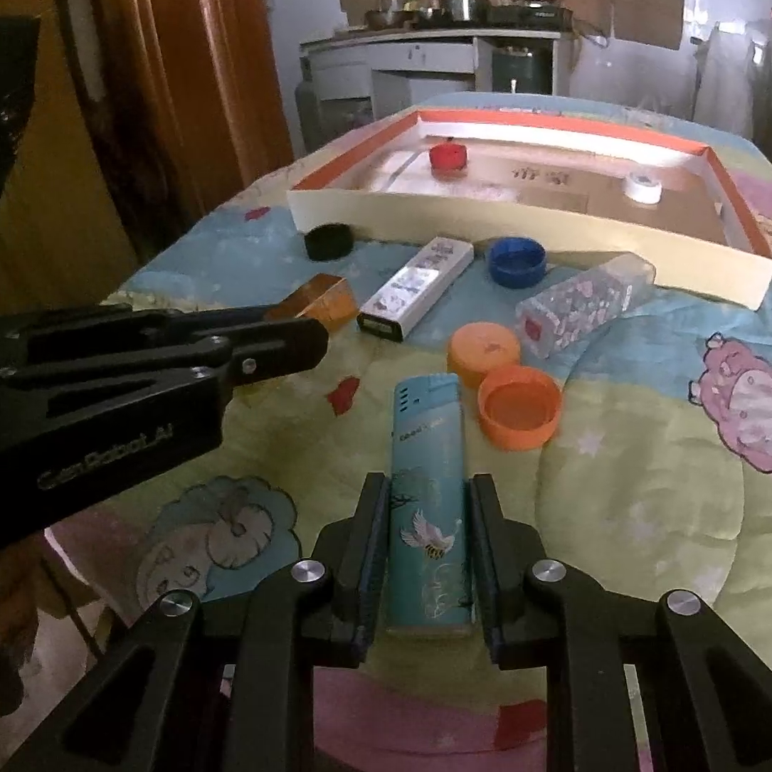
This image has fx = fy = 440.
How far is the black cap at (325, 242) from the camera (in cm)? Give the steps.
True span ≈ 2.9 cm
Opposite edges: (305, 246), (353, 237)
Span in pixels = √((353 - 305)² + (246 - 237)²) = 49 px
Depth = focal length × true span / span in pixels = 440 × 2.9 / 49 = 26.0 cm
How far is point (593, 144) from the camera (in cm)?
36.0
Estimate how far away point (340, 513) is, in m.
0.139
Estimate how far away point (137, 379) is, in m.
0.080
